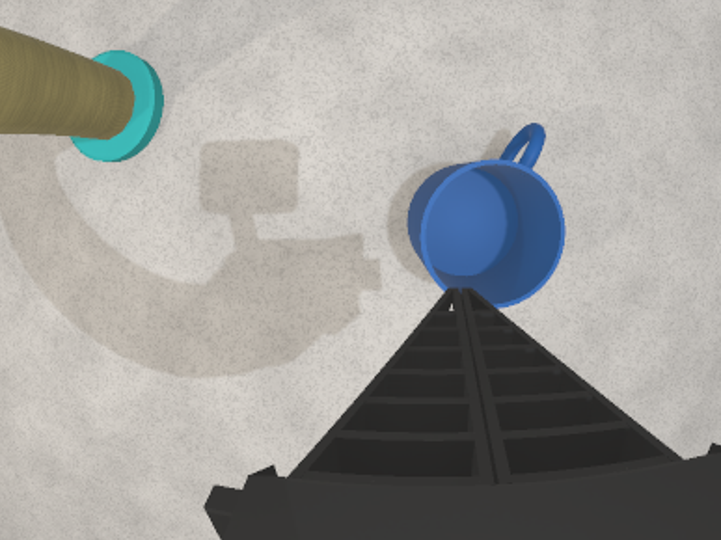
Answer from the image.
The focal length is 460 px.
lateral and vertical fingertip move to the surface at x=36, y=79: Left by 21.2 centimeters and up by 8.6 centimeters.
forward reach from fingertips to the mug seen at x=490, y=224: 19.4 centimeters.
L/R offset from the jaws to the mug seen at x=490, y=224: Right by 3.7 centimeters.
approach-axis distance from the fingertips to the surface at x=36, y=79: 4.1 centimeters.
